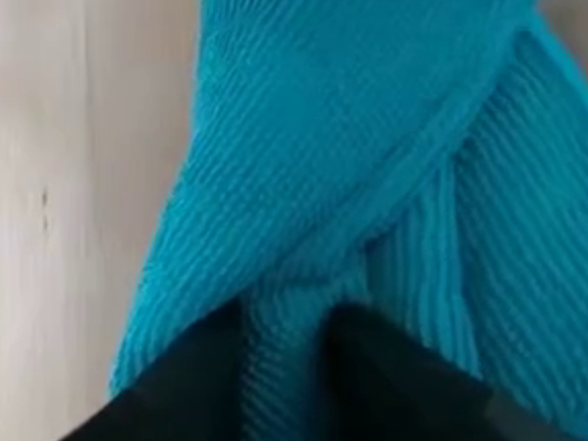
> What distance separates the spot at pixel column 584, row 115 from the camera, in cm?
11.3
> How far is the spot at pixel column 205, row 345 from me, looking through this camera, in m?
0.086
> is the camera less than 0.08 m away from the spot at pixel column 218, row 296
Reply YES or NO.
NO.
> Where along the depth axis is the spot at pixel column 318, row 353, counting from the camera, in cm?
10.5
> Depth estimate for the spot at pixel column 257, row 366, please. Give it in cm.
10.3
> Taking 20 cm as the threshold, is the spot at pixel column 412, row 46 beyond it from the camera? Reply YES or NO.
NO.
